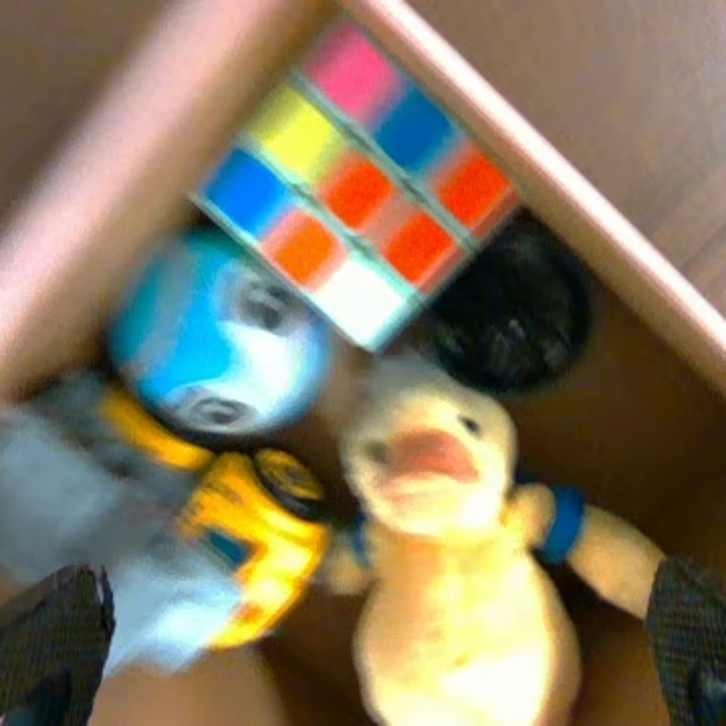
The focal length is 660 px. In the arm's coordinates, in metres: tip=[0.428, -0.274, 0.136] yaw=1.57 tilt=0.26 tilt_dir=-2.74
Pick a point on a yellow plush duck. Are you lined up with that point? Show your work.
Yellow plush duck: at (464, 638)
Going straight down, the gripper lands at: (414, 415)
Error right in the image ≈ 0.016 m
Error up in the image ≈ -0.052 m
Image right, in the arm's axes = (cos(yaw), sin(yaw)) = (cos(1.57), sin(1.57)) = (0.001, 1.000)
Image up, in the arm's axes = (-sin(yaw), cos(yaw)) = (-1.000, 0.001)
Move = error right * image right + error up * image up = 0.016 * (0.001, 1.000) + (-0.052) * (-1.000, 0.001) = (0.052, 0.016) m
Goal = tip + move = (0.428, -0.274) + (0.052, 0.016) = (0.480, -0.258) m
Distance to move = sqrt(0.052^2 + 0.016^2) = 0.054 m
Lined up (within 0.02 m)? 0.054 >= 0.02, so no
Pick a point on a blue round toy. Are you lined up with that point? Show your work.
Blue round toy: at (216, 339)
Going straight down, the gripper lands at: (414, 415)
Error right in the image ≈ -0.050 m
Error up in the image ≈ 0.023 m
Image right, in the arm's axes = (cos(yaw), sin(yaw)) = (cos(1.57), sin(1.57)) = (0.001, 1.000)
Image up, in the arm's axes = (-sin(yaw), cos(yaw)) = (-1.000, 0.001)
Move = error right * image right + error up * image up = -0.050 * (0.001, 1.000) + 0.023 * (-1.000, 0.001) = (-0.023, -0.050) m
Goal = tip + move = (0.428, -0.274) + (-0.023, -0.050) = (0.405, -0.324) m
Distance to move = sqrt((-0.023)^2 + (-0.050)^2) = 0.055 m
Lined up (within 0.02 m)? 0.055 >= 0.02, so no
